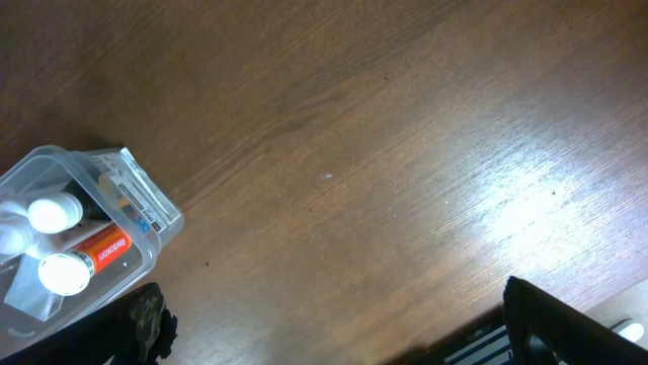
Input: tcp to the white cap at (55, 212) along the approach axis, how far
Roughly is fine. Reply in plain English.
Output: In the gripper's forward direction, the gap from the tips to the white cap at (55, 212) measures 6 in.
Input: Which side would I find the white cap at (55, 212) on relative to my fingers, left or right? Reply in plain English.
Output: Measured against the claw, the white cap at (55, 212) lies left.
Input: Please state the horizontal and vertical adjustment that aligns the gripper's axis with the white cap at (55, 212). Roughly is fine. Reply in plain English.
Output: In the gripper's own frame, pointing the fingers straight at the white cap at (55, 212) calls for a shift of 8 in left and 2 in down.
